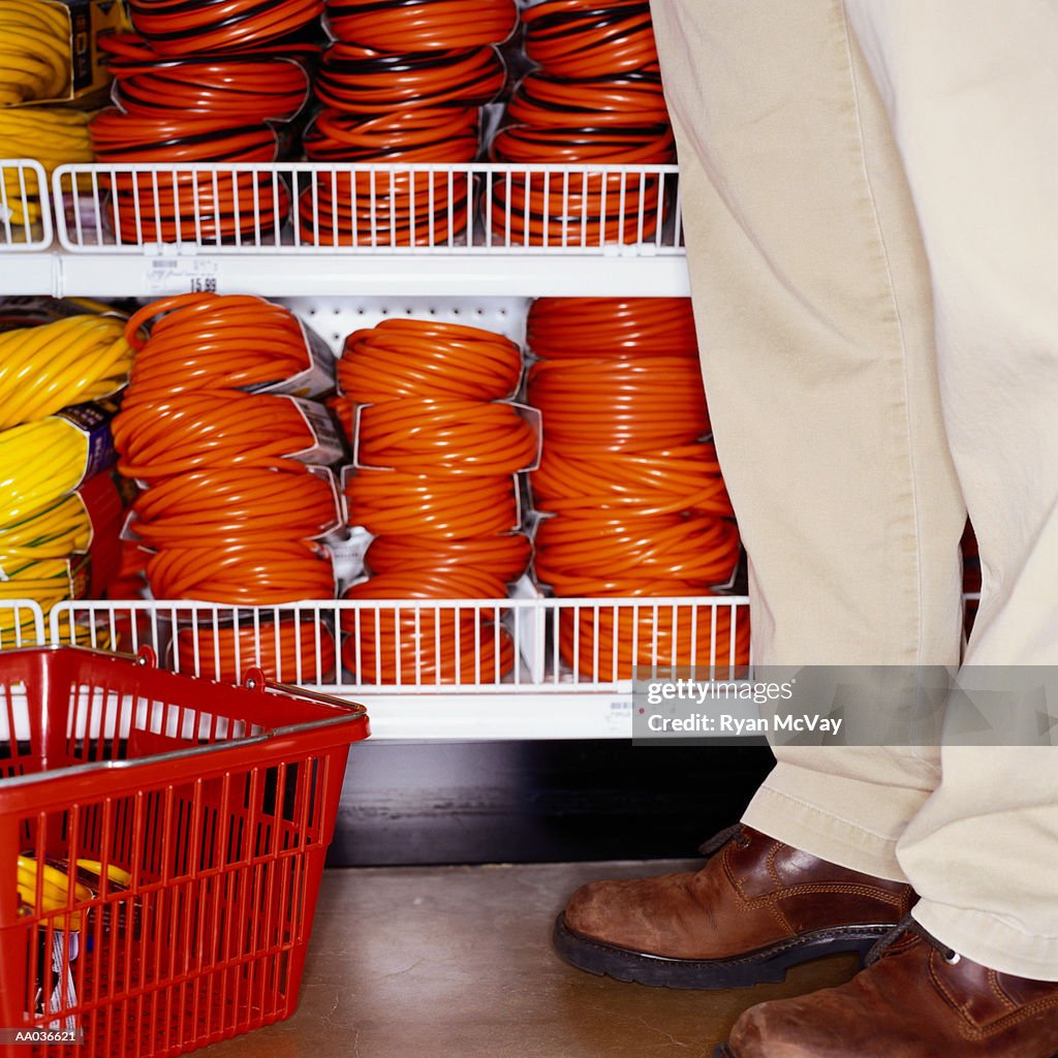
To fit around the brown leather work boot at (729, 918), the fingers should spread 0.13 metres.
